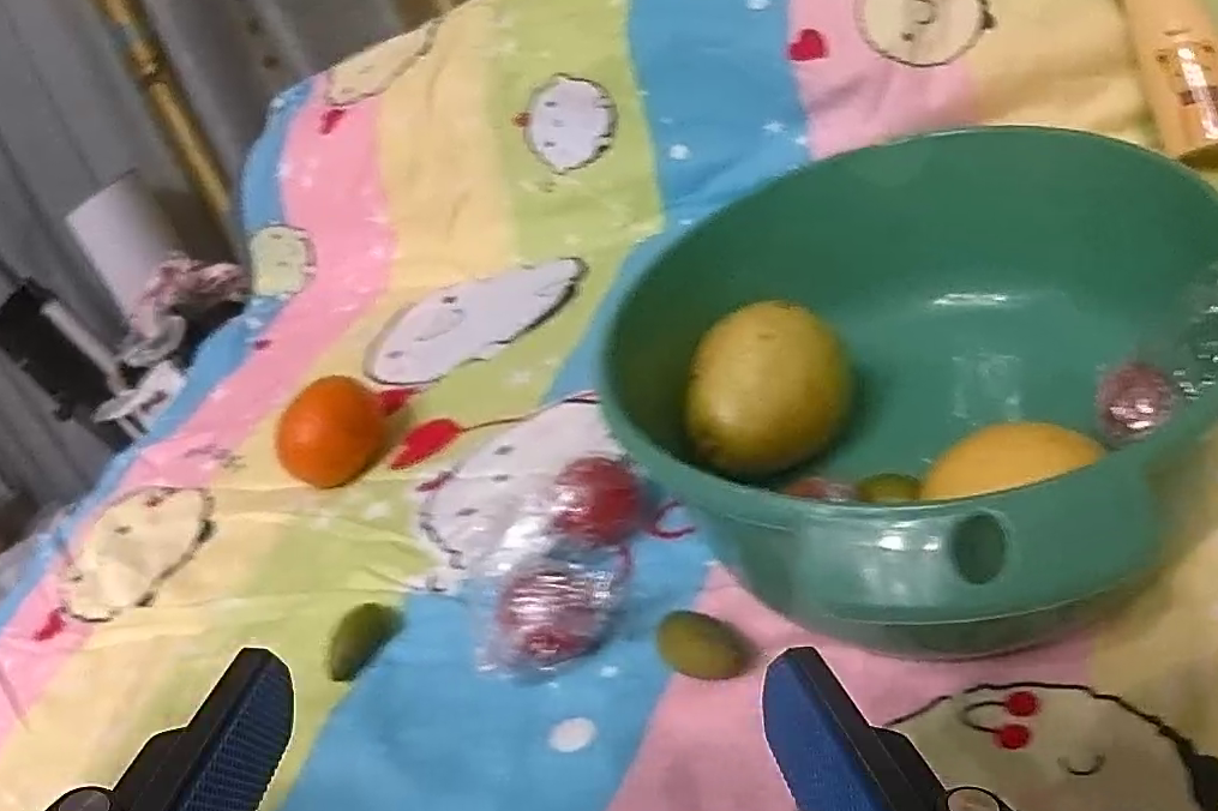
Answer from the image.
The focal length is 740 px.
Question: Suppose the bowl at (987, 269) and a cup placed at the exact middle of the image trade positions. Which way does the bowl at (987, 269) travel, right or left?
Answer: left

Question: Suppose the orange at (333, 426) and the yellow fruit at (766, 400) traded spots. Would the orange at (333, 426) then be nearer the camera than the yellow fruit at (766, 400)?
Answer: yes

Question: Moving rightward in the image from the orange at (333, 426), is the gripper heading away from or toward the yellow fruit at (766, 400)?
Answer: toward

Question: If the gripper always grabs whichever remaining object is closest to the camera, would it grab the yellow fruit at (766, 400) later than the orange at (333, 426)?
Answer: no

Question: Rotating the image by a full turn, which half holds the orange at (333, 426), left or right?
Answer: left

